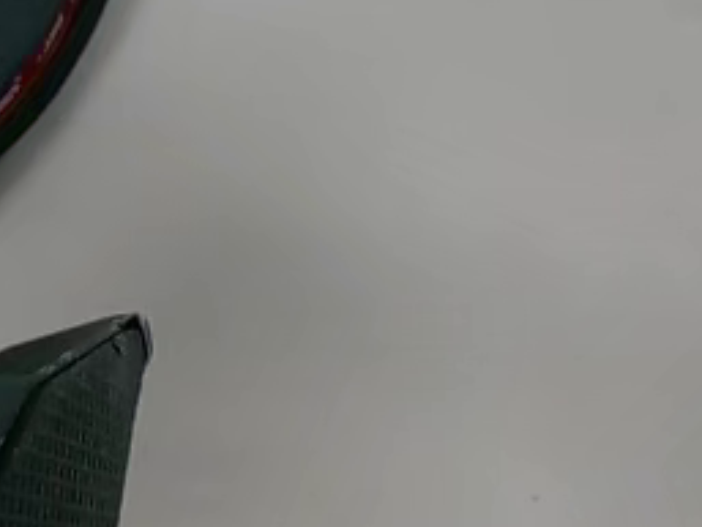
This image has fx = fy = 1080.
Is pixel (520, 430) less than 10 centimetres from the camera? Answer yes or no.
no

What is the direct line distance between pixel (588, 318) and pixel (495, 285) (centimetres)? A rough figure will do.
Best guess: 2 centimetres.

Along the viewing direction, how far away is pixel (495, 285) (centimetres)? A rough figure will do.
Around 26 centimetres.

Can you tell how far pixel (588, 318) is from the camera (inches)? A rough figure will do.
10 inches from the camera.

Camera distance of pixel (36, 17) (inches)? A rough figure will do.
I'd say 11 inches.

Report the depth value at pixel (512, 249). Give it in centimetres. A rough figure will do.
26 centimetres.

